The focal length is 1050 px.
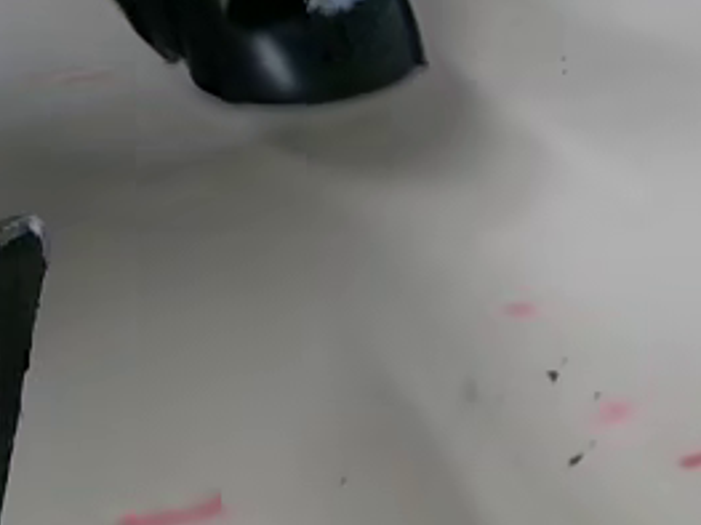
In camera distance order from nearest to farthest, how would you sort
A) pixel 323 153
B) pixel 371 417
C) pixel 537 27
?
1. pixel 371 417
2. pixel 323 153
3. pixel 537 27

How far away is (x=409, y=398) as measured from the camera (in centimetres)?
21.7

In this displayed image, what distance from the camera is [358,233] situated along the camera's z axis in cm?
26.6

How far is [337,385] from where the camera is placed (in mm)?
222

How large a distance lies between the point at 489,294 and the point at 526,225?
3.0cm

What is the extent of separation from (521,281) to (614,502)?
67 mm

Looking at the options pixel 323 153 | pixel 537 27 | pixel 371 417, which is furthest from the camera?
pixel 537 27

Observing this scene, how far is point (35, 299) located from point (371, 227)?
0.564 feet

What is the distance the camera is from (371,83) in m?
0.25

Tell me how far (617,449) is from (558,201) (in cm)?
8.7

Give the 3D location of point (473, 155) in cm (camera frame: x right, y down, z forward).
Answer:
(3.4, -3.0, 29.4)

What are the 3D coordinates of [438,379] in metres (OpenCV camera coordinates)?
(0.018, 0.024, 0.221)

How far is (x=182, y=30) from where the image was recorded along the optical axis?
0.27 meters

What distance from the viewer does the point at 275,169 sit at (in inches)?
11.52

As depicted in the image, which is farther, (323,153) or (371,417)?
(323,153)

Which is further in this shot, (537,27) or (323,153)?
(537,27)

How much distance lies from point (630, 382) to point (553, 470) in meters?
0.03

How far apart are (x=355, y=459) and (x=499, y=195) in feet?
0.32

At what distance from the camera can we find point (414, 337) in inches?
9.16

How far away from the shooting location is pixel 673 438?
206 mm

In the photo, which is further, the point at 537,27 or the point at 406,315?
the point at 537,27

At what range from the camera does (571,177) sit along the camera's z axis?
28.2cm

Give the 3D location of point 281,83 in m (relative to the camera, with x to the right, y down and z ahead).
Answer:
(-0.017, -0.043, 0.249)
